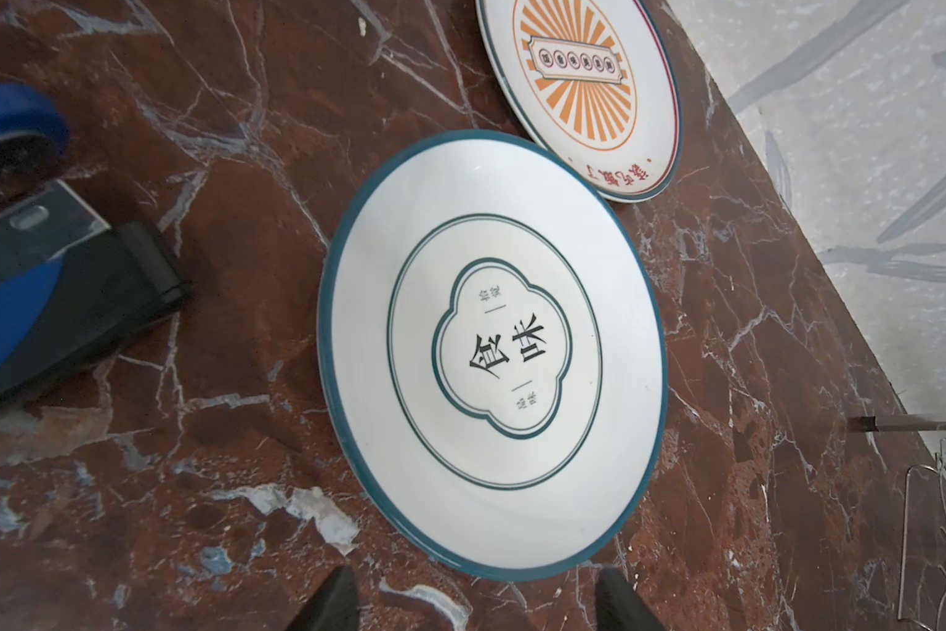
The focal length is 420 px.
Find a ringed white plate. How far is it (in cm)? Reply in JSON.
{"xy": [490, 341], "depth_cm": 21.2}
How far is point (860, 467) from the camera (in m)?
0.437
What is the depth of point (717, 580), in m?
0.287
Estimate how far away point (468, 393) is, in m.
0.202
